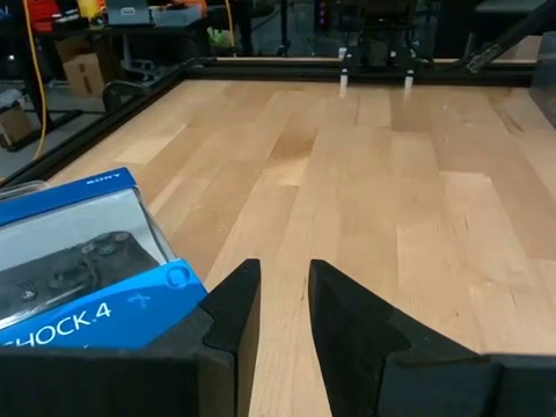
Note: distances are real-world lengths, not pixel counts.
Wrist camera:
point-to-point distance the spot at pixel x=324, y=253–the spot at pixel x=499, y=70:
21.0 in
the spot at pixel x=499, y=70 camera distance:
25.4 in
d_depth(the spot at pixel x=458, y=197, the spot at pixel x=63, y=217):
4.4 in
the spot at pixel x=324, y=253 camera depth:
12.4 in
